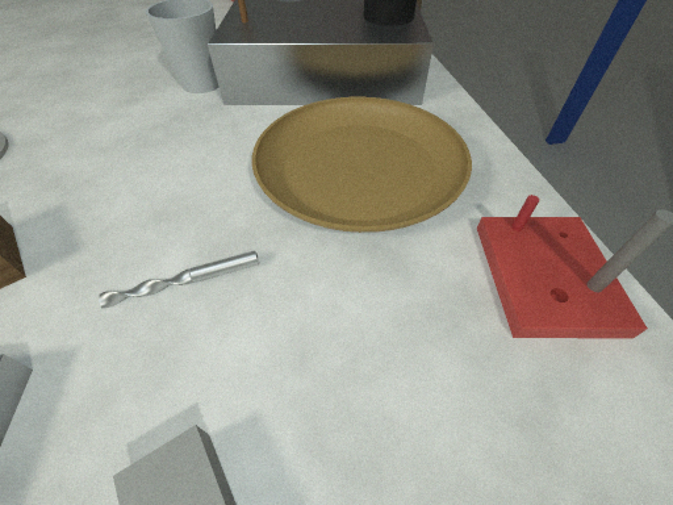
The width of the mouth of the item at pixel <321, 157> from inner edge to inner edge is 17.0 centimeters.
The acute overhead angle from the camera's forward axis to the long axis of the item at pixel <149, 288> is 70 deg.
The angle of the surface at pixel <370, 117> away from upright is 63 deg.
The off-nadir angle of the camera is 39 deg.
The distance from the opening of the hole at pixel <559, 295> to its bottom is 0.7 centimeters.
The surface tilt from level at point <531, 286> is 0 deg.
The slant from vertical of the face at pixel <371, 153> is 90 deg.
